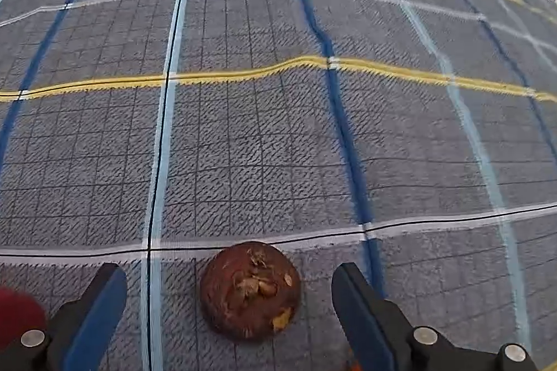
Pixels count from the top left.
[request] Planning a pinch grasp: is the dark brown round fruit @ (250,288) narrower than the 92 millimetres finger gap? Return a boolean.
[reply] true
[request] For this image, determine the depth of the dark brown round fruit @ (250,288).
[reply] approx. 123 millimetres
